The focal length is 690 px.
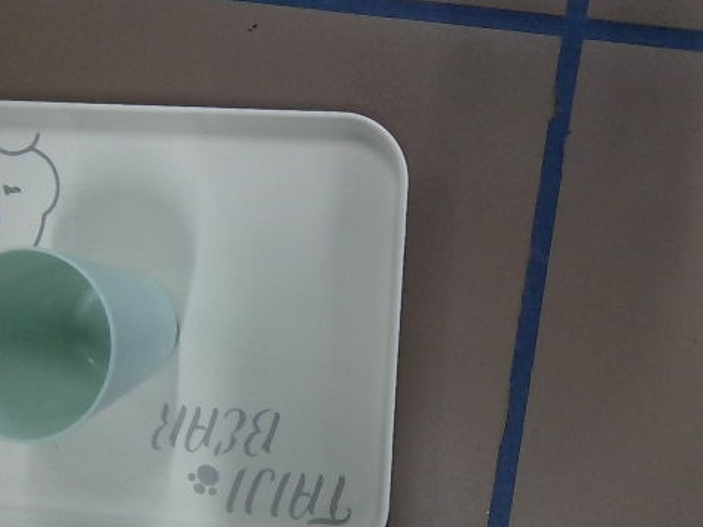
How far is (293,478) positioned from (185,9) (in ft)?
0.80

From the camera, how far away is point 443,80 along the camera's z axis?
33.6cm

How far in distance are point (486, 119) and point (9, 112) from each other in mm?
244

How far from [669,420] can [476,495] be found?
0.325 ft

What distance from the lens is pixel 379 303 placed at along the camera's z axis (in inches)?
13.27

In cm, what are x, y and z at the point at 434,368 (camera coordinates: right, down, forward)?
(4.1, 5.2, 33.4)

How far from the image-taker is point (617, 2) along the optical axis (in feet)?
1.06

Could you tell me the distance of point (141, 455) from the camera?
357 millimetres

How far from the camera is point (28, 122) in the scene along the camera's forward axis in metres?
0.37

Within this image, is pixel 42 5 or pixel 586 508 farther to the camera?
pixel 42 5

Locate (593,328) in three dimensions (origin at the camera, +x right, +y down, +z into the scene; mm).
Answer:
(116, 31, 322)

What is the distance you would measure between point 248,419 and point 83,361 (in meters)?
0.09

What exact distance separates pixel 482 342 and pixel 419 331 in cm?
3.1

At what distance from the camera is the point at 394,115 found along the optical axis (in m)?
0.34

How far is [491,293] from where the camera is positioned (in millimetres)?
330

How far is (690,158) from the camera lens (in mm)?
317

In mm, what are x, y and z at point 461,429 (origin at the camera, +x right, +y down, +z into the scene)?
(54, 81, 331)

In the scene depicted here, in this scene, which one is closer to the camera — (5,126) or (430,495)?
(430,495)

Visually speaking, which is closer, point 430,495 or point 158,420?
point 430,495

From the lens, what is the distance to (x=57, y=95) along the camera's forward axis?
368 millimetres

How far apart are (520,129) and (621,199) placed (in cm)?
5.9
